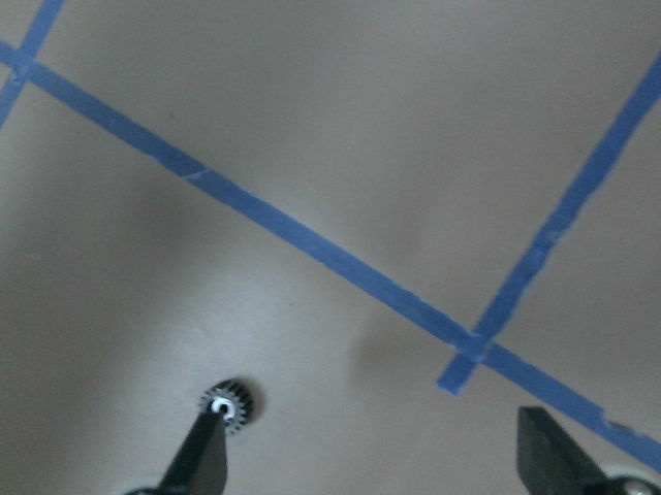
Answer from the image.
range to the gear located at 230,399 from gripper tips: 71 mm
